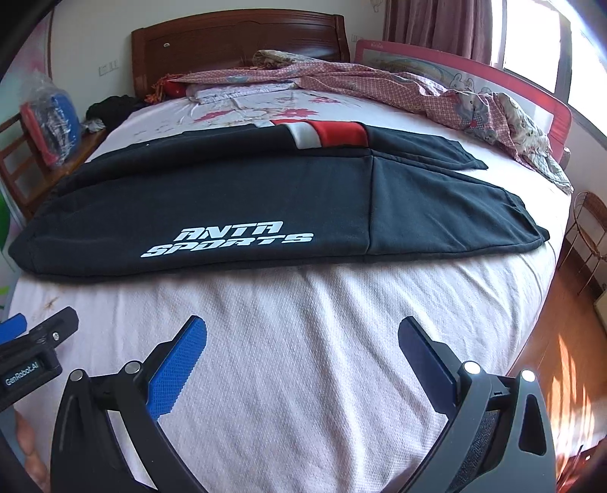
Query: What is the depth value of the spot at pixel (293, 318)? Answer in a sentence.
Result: Measured from the camera, the spot at pixel (293, 318) is 114 millimeters away.
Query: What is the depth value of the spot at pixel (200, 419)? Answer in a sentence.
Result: Measured from the camera, the spot at pixel (200, 419) is 76 millimeters away.
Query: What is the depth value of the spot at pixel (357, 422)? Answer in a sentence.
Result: Measured from the camera, the spot at pixel (357, 422) is 80 millimeters away.
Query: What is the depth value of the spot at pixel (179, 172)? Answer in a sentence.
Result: Measured from the camera, the spot at pixel (179, 172) is 205 millimeters away.
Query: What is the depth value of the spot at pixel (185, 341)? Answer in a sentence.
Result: Measured from the camera, the spot at pixel (185, 341) is 83 millimeters away.
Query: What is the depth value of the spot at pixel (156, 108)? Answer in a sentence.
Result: Measured from the camera, the spot at pixel (156, 108) is 578 millimeters away.
